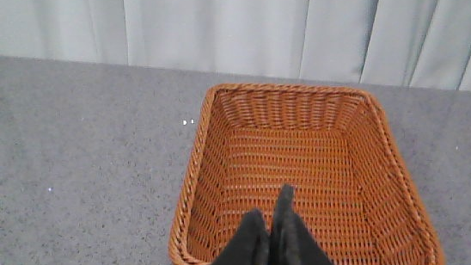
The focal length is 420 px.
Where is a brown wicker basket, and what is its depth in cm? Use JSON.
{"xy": [320, 139], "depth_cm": 60.9}
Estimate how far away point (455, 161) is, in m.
0.613
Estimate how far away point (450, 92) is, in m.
0.796
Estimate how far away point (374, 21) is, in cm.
72.0
